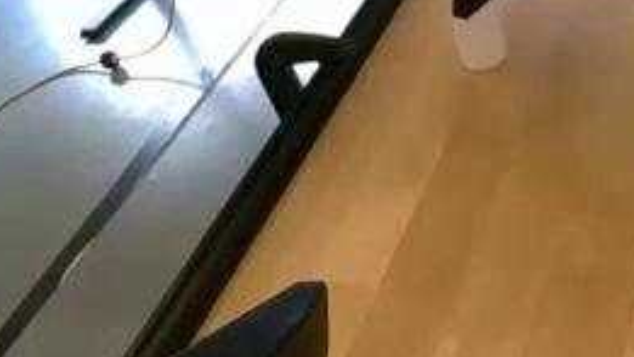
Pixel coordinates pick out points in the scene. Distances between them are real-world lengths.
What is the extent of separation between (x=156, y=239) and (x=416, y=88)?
59.92 inches

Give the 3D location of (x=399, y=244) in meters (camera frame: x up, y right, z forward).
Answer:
(-0.039, 0.051, 0.467)

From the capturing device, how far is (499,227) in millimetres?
447

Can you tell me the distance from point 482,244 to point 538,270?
0.04 m

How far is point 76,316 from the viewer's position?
1901 mm

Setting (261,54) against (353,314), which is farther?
(261,54)

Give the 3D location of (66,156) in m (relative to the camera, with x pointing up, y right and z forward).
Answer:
(0.063, -0.717, 2.444)

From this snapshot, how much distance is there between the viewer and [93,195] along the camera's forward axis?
88.18 inches

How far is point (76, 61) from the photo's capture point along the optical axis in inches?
113.79

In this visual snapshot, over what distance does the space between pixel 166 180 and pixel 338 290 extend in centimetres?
177.0

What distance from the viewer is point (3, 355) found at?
1.89 metres

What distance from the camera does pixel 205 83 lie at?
2.48m

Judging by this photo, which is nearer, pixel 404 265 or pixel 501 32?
pixel 404 265

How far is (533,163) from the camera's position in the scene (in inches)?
18.69

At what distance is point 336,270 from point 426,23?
0.25m

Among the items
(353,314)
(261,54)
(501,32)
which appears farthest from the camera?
(261,54)

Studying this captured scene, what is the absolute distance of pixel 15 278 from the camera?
2098mm

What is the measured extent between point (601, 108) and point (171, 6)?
2.66 m

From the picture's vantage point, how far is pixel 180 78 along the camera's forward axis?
2.56 m

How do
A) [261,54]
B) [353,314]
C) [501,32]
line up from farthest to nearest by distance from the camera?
[261,54], [501,32], [353,314]

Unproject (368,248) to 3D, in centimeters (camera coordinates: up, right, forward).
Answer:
(-4.2, 3.2, 47.5)

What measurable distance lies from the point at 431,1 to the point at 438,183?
22.2 centimetres
